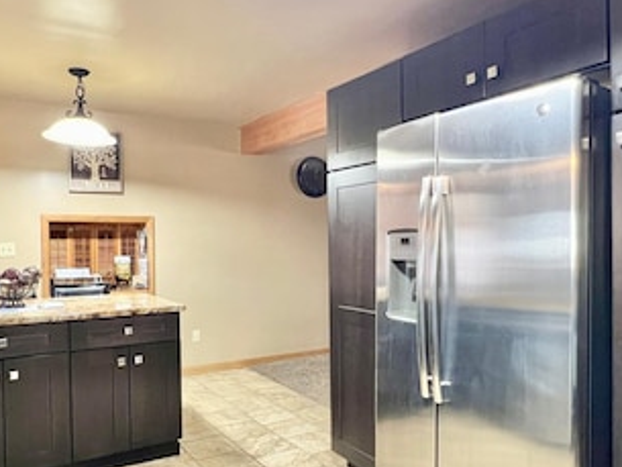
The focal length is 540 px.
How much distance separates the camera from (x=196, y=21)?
2.90 m

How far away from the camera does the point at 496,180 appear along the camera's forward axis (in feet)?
6.09

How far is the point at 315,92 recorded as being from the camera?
4.39m

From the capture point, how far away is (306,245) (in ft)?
19.7

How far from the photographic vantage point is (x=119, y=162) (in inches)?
194

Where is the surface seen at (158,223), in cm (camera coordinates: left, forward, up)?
(144, 511, 9)

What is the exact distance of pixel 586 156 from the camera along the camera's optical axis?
1677 millimetres

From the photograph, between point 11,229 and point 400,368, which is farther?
point 11,229

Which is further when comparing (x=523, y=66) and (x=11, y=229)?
(x=11, y=229)

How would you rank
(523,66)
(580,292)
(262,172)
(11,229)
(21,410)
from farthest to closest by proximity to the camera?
(262,172), (11,229), (21,410), (523,66), (580,292)

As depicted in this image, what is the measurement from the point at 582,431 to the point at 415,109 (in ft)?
5.05

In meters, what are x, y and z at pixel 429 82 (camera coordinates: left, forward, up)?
(-0.53, 2.49, 0.68)

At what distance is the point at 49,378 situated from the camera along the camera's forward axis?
2.87 metres

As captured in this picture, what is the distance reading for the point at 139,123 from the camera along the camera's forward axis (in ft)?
16.5

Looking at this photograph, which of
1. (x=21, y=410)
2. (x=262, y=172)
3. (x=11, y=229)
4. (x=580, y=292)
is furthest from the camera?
(x=262, y=172)

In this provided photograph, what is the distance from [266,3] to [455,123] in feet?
4.07

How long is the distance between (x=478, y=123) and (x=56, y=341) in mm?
2385

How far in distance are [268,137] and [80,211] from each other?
1.79 metres

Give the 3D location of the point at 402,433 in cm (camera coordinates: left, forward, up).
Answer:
(-38, 224, -84)

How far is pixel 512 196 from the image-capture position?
1.81 metres

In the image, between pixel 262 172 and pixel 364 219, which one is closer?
pixel 364 219

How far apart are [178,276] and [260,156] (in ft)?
4.91

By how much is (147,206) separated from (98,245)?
0.59 meters
